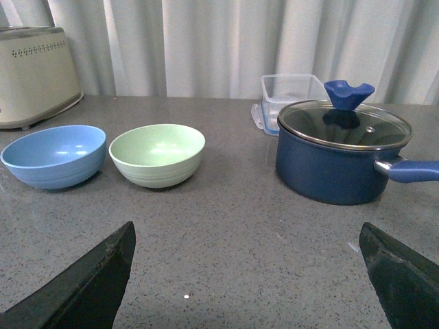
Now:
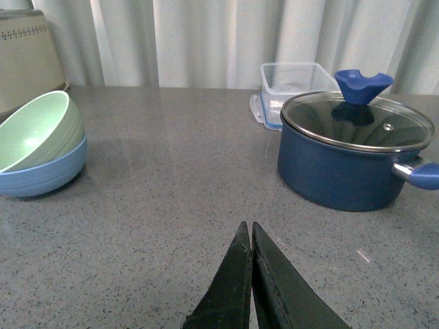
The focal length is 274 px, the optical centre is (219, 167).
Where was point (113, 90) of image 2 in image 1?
[124, 99]
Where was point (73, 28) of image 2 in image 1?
[88, 43]
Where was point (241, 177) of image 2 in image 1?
[243, 176]
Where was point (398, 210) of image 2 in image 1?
[383, 204]
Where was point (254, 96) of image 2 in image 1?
[255, 105]
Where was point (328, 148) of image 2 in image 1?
[319, 147]
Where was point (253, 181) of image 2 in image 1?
[253, 179]
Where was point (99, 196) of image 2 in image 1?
[116, 191]
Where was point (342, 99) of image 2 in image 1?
[332, 106]
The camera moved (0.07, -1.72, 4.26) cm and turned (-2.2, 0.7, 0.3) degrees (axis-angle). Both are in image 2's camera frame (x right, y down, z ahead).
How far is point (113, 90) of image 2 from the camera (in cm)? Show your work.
In image 1: (124, 99)
Lens distortion: small
Without the rotation = (124, 99) rotated by (2.2, -0.7, -0.3) degrees = (119, 88)
Disparity in x = 119 - 113 = 6 px, too small to triangulate
Estimated depth ~ 71.0 cm
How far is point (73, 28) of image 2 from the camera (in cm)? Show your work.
In image 1: (88, 43)
Lens distortion: small
Without the rotation = (88, 43) rotated by (2.2, -0.7, -0.3) degrees = (81, 30)
Disparity in x = 81 - 73 = 8 px, too small to triangulate
Estimated depth ~ 67.5 cm
